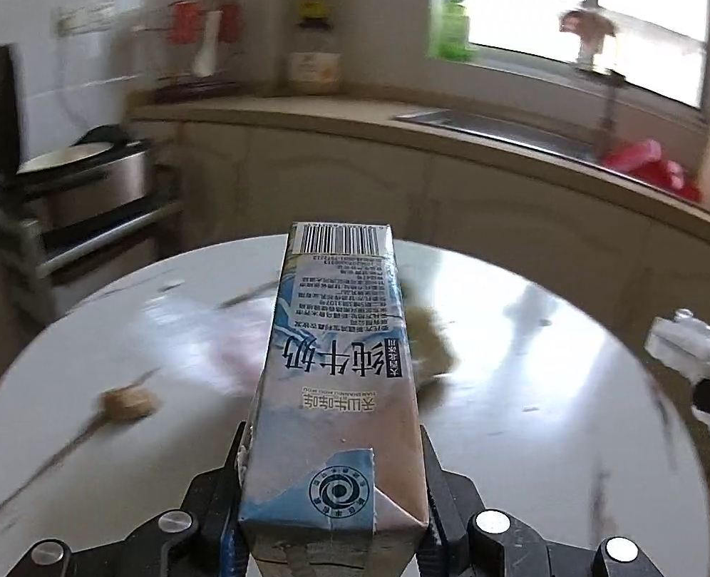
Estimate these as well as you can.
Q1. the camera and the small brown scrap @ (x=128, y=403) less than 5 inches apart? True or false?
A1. False

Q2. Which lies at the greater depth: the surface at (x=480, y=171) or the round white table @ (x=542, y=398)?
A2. surface at (x=480, y=171)

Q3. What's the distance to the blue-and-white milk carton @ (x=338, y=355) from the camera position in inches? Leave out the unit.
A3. 4

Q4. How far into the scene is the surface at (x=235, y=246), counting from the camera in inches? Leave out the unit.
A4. 22

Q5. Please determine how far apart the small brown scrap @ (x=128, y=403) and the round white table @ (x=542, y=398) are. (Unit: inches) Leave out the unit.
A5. 13

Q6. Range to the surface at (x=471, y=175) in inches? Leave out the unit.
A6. 33

